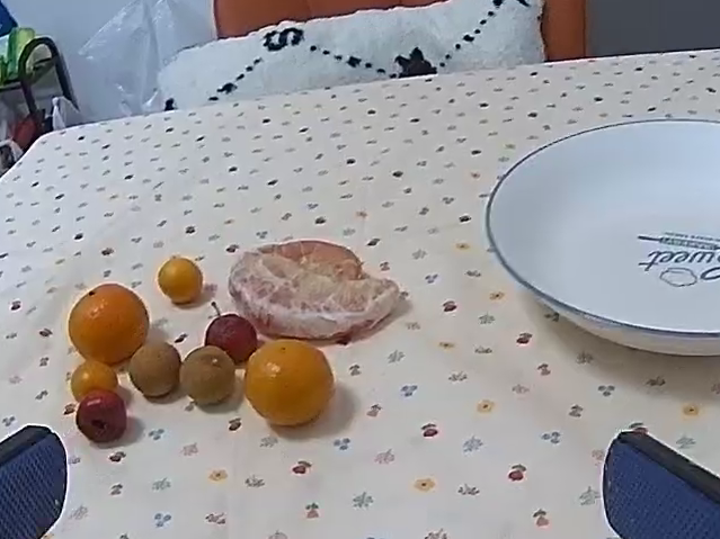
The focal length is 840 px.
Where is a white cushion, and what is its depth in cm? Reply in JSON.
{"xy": [485, 27], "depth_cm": 98.8}
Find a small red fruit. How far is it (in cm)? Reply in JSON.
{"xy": [103, 407], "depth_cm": 36.8}
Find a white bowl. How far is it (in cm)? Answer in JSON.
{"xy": [666, 235], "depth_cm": 42.8}
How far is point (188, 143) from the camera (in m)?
0.672
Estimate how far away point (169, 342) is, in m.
0.437
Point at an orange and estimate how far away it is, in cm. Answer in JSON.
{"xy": [291, 373], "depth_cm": 35.4}
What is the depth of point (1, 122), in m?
2.070
